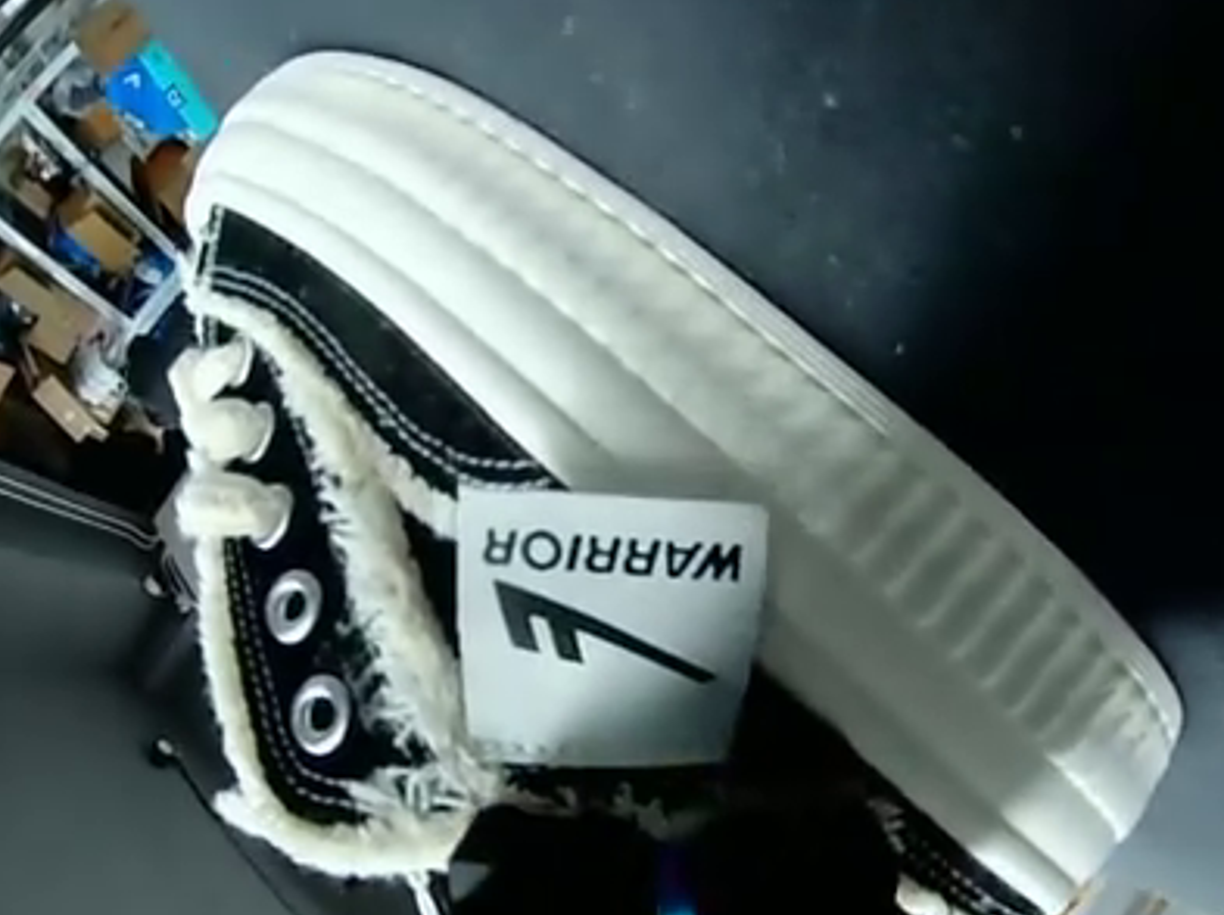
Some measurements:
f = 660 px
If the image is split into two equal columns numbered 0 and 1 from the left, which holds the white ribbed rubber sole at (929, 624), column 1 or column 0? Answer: column 1
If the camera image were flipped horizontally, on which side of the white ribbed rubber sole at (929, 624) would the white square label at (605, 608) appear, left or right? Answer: right
